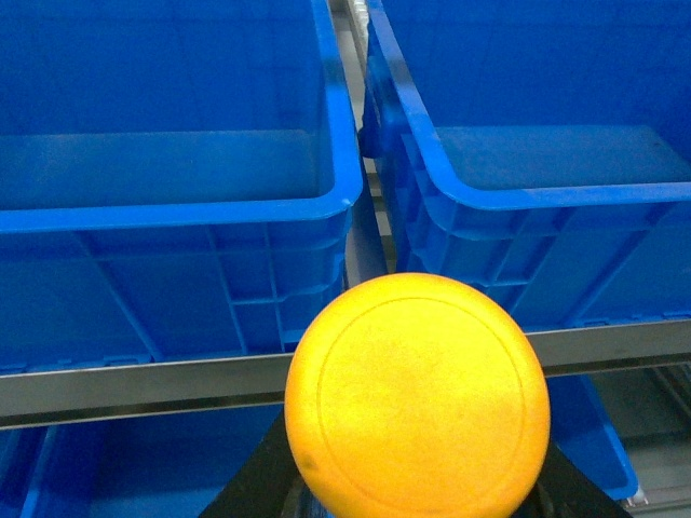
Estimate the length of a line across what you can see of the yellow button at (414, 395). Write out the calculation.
Real span ≈ 4.1 cm
Opposite edges: (285, 395), (547, 395)
Span in the image = 547 − 285 = 262 px
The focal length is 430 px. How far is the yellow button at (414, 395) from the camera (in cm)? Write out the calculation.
Depth = focal length × real span / span in the image = 430 × 4.1 / 262 = 6.7 cm
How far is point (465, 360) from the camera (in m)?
0.066
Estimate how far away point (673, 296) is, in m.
0.341
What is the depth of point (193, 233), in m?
0.217
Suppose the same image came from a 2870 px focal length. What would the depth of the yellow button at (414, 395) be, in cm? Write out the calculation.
Depth = focal length × real span / span in the image = 2870 × 4.1 / 262 = 44.9 cm
